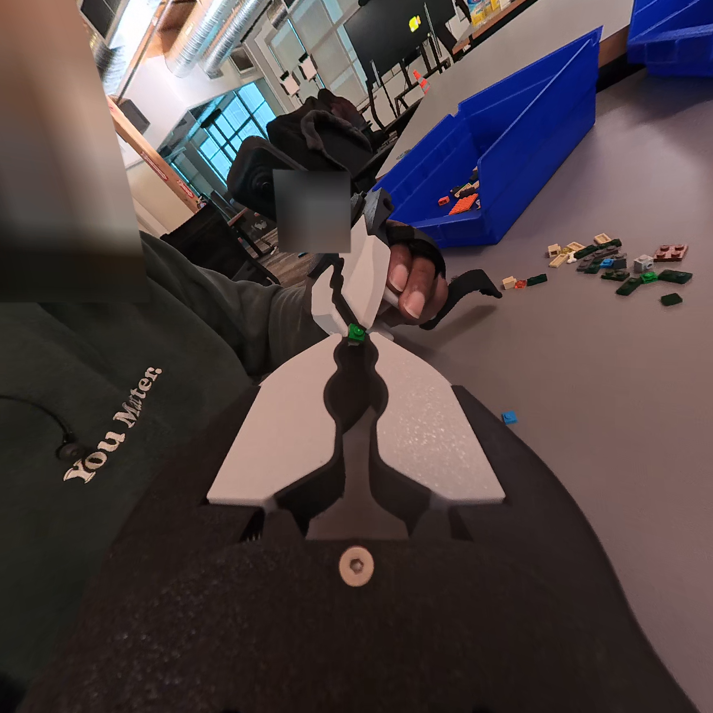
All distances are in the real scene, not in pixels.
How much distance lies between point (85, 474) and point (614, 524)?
13.11 inches

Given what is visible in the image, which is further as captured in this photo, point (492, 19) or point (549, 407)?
point (492, 19)

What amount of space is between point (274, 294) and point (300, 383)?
0.35m

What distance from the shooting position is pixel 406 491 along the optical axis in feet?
0.22

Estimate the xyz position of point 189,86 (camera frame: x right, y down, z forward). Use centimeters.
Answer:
(-264.7, -427.8, 474.3)

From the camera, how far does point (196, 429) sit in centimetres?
28.9

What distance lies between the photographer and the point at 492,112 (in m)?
0.50

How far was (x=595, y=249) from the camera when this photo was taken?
273 mm

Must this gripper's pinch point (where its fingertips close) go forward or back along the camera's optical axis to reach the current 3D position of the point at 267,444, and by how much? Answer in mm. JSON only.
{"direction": "back", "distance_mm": 69}

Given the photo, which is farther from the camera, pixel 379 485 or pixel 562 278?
pixel 562 278

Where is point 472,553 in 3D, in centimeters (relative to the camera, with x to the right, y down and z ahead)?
(2.0, 3.4, 5.1)

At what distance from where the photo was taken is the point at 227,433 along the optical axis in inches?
3.09

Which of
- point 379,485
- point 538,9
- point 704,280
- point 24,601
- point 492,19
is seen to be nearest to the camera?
point 379,485

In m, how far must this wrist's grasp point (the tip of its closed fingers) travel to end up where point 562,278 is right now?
0.24

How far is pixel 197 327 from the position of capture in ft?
1.10

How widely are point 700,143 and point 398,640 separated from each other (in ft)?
1.58

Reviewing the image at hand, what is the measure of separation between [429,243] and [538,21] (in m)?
1.29

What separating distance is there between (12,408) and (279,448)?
0.820ft

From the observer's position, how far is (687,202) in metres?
0.25

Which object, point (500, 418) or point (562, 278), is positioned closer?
point (500, 418)

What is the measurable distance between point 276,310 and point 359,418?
20.1 centimetres

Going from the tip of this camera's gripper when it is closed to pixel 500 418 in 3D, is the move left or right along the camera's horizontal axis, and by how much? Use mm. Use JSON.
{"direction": "right", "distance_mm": 107}

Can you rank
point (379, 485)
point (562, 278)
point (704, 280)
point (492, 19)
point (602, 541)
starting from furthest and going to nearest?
1. point (492, 19)
2. point (562, 278)
3. point (704, 280)
4. point (602, 541)
5. point (379, 485)

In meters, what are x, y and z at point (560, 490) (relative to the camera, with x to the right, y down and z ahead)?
(0.045, 0.029, 0.065)

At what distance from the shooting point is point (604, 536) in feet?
0.50

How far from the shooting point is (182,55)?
4.34m

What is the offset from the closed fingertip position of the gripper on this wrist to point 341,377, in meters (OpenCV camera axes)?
(-0.016, 0.032, 0.177)
